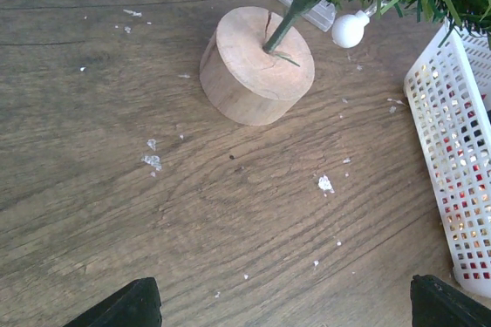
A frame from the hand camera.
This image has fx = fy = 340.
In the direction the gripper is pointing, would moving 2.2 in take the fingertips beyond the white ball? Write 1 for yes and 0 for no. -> 0
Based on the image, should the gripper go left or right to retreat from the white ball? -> left
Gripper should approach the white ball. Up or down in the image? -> up
